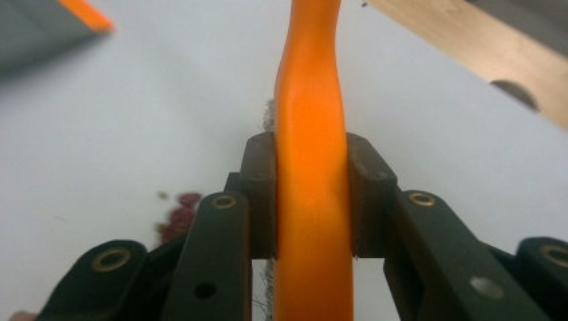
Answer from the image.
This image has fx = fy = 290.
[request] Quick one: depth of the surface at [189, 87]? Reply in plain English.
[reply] Maybe 21.8 cm.
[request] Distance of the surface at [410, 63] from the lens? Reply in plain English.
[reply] 24.1 cm from the camera.
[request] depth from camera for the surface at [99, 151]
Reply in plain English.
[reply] 19.5 cm, roughly.
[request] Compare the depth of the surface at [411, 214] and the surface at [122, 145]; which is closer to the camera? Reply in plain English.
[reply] That's the surface at [411, 214].
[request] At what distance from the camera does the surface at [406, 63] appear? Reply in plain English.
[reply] 24.1 cm, roughly.
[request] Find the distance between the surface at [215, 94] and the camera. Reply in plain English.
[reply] Somewhere near 21.7 cm.
